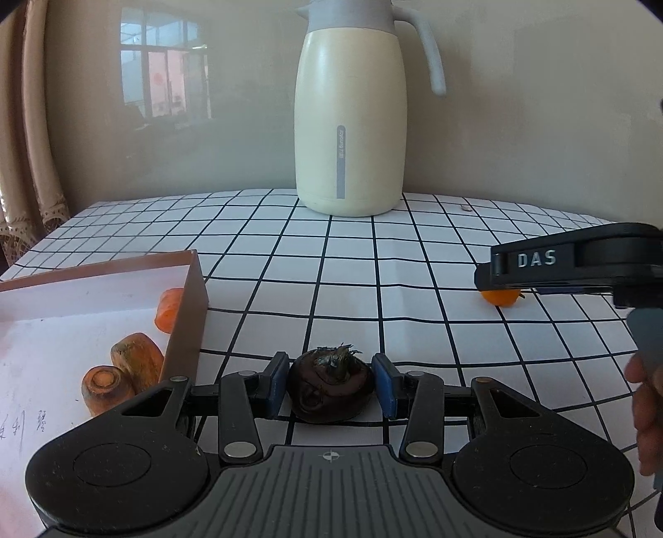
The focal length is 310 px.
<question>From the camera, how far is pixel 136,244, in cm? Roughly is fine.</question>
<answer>Close to 30 cm.</answer>
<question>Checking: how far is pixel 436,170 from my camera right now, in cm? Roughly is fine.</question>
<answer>It's 41 cm away.</answer>
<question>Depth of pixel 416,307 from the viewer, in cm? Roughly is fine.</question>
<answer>22 cm or so.</answer>
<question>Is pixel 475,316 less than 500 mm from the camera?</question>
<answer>yes</answer>
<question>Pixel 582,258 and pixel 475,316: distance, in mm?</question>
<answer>Roughly 129 mm.</answer>
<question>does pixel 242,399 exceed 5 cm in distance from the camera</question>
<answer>yes</answer>
